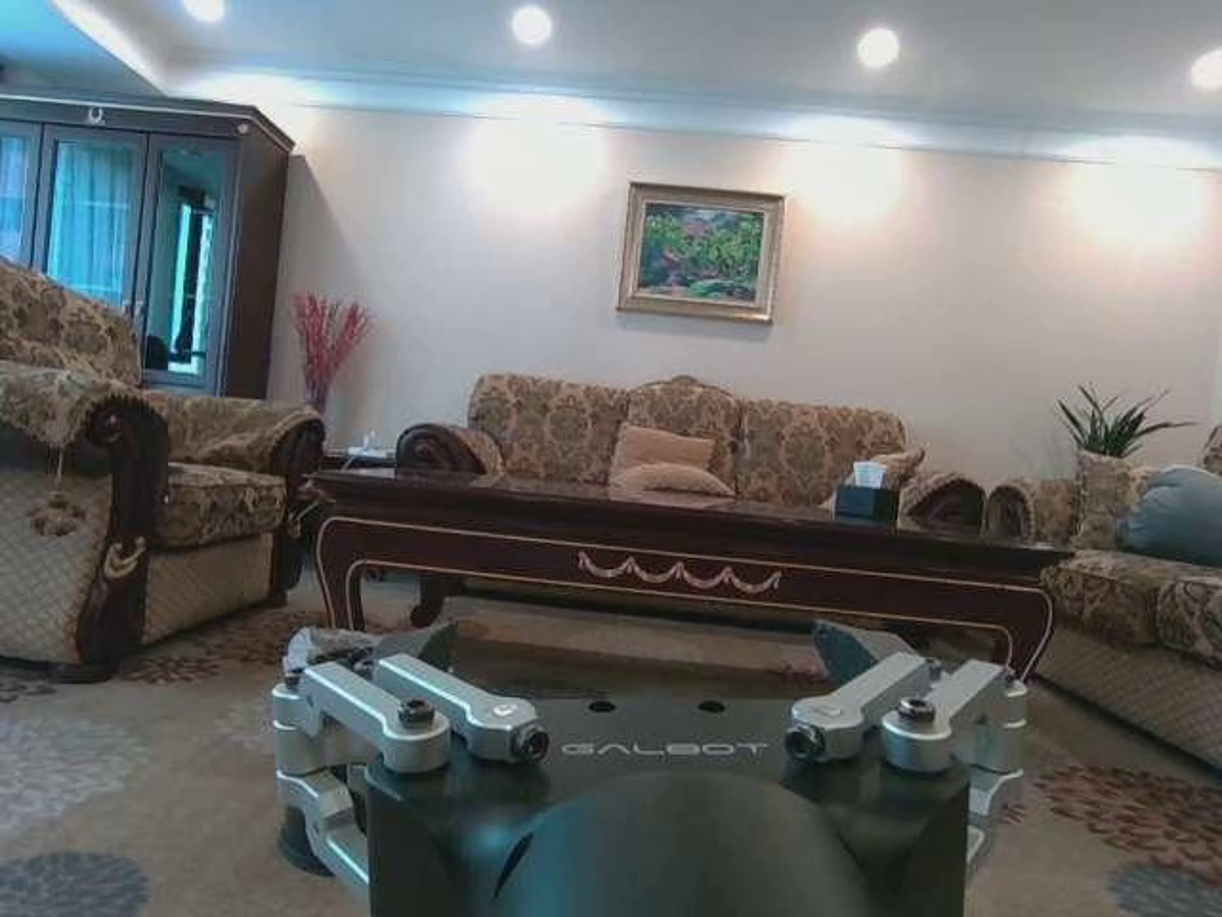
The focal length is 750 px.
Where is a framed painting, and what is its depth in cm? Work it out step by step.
Location: (701, 249)
Endpoints: (625, 246), (777, 259)
Size in the image = sqrt((777 - 625)^2 + (259 - 246)^2) = 153 px
Real size: about 77.6 cm
Distance from the camera = focal length * real size / size in the image = 750 * 77.6 / 153 = 380.4 cm
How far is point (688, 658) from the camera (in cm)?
235.3
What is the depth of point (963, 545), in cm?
163.0
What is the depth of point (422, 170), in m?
3.899
